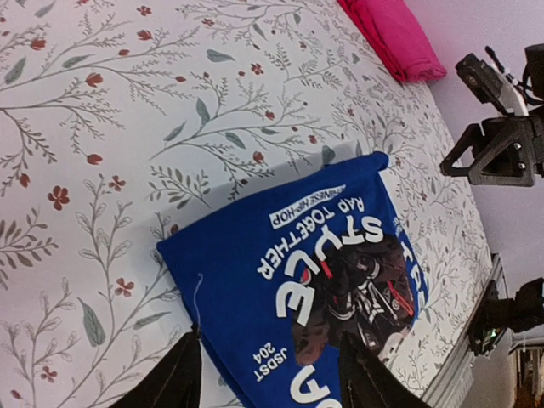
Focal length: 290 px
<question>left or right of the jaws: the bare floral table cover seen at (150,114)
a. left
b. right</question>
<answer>a. left</answer>
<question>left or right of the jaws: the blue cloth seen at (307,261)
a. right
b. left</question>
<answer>a. right</answer>
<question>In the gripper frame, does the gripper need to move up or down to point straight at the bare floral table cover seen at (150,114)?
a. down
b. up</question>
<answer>b. up</answer>
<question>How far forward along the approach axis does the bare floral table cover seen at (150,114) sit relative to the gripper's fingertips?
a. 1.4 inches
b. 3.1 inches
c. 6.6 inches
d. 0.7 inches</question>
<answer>c. 6.6 inches</answer>
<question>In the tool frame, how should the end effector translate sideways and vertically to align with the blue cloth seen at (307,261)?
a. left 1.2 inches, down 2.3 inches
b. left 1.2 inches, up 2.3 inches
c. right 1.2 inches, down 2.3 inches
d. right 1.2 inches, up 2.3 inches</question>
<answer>c. right 1.2 inches, down 2.3 inches</answer>
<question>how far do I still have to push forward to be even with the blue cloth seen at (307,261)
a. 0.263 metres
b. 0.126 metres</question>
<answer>b. 0.126 metres</answer>
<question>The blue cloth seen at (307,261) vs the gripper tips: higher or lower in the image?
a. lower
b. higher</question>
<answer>b. higher</answer>
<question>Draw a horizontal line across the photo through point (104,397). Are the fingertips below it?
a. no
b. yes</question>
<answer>a. no</answer>
